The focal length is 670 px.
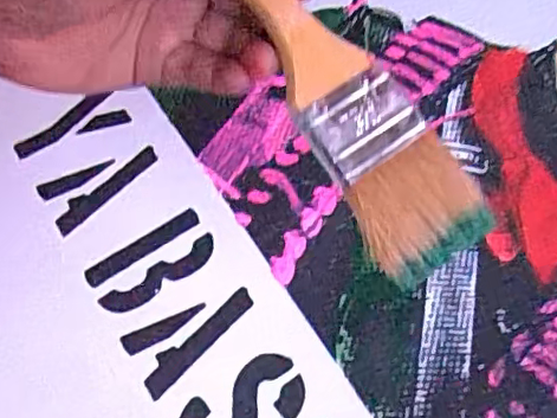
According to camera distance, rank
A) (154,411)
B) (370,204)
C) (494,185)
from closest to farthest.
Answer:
(370,204) → (154,411) → (494,185)

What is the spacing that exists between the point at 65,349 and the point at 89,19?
0.25m

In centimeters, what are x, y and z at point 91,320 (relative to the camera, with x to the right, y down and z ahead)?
(-11.6, 6.8, 43.0)

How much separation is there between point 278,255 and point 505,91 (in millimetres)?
207

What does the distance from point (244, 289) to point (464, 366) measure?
14.2 centimetres

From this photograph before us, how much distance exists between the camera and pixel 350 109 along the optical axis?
225 mm

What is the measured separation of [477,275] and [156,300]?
204 mm

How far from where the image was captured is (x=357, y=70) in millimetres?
229

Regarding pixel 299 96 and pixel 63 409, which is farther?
pixel 63 409

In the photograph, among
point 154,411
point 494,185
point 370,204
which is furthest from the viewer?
point 494,185

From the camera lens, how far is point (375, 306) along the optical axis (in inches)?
16.79

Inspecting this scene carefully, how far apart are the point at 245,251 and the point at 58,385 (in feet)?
0.45

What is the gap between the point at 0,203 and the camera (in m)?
0.46

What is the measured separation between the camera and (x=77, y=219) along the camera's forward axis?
457 millimetres

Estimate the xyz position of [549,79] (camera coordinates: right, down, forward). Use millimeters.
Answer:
(201, -95, 483)

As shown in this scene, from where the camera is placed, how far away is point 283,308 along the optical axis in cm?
42.8

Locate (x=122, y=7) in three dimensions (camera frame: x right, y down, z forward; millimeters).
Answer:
(-57, -73, 238)

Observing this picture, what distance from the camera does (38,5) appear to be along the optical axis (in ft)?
0.76

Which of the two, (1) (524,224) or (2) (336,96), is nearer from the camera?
(2) (336,96)

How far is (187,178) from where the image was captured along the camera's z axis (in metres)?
0.46

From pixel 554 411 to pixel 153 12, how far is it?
324mm

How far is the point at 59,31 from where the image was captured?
24.1cm
